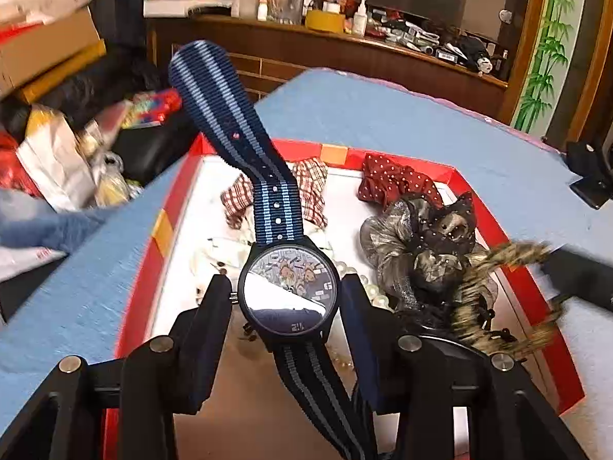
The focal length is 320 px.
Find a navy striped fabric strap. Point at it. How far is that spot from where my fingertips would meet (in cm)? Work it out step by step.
Where the fingertips would meet: at (286, 283), depth ≈ 13.1 cm
Navy striped fabric strap: at (241, 130), depth ≈ 13.1 cm
Forward = object depth − fingertip depth = 13.1 − 13.1 = 0.0 cm
Right of the fingertips ≈ -1.9 cm
Down from the fingertips ≈ -6.4 cm
Distance = √(forward² + right² + down²) = √(0.0² + (-1.9)² + (-6.4)²) = 6.7 cm
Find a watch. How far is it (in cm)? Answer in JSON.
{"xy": [289, 284], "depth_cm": 11.8}
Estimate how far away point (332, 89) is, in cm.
55.6
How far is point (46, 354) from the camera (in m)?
0.125
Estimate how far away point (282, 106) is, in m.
0.459
